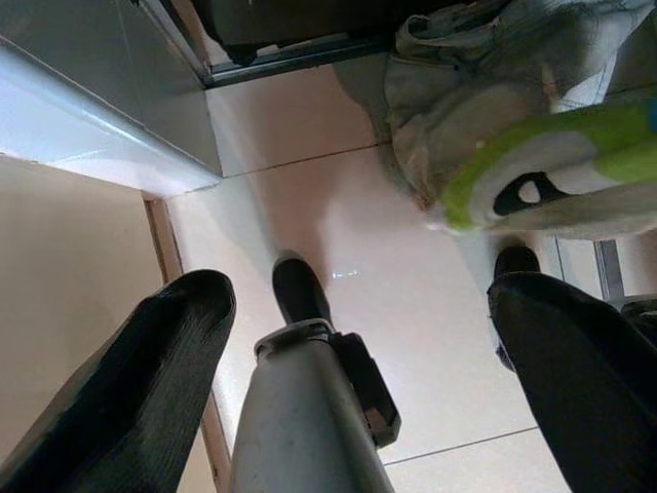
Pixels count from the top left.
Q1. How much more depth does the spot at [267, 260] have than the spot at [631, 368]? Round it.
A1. 56 centimetres.

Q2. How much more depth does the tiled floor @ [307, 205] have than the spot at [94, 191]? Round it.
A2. 20 centimetres.

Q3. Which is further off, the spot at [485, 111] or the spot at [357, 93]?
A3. The spot at [357, 93].

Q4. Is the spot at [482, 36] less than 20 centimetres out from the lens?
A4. No.

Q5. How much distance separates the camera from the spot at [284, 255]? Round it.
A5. 62 centimetres.

